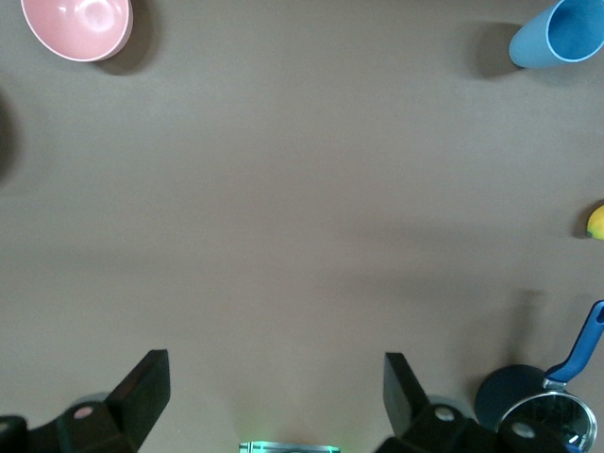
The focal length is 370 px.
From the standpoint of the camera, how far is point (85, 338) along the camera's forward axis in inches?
25.28

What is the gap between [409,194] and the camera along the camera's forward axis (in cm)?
58.7

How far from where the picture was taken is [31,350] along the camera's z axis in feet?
2.123

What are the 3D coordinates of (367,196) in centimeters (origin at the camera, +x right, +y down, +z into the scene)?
(10.1, -5.0, 58.7)

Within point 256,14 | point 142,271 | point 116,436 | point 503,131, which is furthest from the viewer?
point 142,271

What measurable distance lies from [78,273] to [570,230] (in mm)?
831

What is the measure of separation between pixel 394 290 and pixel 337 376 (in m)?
0.193

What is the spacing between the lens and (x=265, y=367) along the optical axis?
0.661 meters

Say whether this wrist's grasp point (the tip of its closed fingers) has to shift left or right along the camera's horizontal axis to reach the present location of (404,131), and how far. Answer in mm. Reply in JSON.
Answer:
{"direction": "right", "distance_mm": 165}

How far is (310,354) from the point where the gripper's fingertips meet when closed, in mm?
520

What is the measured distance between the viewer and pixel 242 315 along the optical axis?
0.635 m

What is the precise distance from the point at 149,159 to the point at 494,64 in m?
0.544

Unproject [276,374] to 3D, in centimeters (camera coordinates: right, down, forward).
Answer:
(-5.0, 26.7, 66.4)

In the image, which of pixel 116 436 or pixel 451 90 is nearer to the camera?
pixel 116 436

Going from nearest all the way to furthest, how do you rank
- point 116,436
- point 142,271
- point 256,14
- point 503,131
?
1. point 116,436
2. point 256,14
3. point 503,131
4. point 142,271

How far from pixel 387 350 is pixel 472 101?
0.440 m

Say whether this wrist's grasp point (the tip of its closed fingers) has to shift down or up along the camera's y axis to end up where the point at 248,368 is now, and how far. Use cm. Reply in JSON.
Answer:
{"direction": "down", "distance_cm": 19.5}

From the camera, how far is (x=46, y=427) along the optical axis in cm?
10.7

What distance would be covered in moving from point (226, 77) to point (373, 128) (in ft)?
0.767

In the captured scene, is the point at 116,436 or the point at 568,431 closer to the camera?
the point at 116,436

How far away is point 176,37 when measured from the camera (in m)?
0.526

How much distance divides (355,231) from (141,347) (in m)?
0.432

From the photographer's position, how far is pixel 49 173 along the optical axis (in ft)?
1.876

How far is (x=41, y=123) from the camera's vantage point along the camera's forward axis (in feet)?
1.816

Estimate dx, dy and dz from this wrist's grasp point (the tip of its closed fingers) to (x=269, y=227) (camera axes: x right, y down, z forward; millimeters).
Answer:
(-46, -60, 432)

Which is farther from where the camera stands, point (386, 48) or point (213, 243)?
point (213, 243)

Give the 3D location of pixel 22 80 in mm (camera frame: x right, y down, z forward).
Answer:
(-420, -219, 539)
